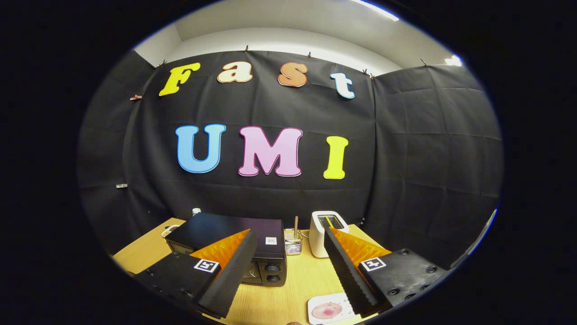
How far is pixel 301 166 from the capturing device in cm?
89.1

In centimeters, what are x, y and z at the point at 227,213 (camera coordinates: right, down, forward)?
(-40.0, 31.8, 81.7)

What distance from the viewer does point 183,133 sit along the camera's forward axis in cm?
73.5

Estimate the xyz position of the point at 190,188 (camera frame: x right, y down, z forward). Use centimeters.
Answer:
(-64.7, 14.4, 76.4)

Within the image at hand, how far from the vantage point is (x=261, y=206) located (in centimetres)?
85.4

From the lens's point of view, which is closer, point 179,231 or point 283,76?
point 179,231

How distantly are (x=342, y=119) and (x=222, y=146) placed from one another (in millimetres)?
809

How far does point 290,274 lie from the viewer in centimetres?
38.1

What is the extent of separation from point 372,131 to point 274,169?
0.806 metres

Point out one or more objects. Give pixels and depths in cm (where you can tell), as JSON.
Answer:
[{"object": "wooden table", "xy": [297, 289]}, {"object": "black toaster oven", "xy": [223, 226], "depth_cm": 39.9}, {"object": "white plate", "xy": [316, 302]}, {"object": "white pop-up toaster", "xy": [319, 232], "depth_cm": 46.7}, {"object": "small wire holder", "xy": [293, 243]}]

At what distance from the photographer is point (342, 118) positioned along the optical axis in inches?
36.78

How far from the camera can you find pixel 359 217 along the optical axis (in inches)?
39.32

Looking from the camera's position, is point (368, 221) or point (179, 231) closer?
point (179, 231)

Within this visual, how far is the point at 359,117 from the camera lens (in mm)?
964

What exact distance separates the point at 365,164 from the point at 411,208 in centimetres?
50.6

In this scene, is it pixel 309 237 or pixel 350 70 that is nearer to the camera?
pixel 309 237

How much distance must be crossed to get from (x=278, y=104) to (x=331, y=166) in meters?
0.562

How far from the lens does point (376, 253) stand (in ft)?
0.249
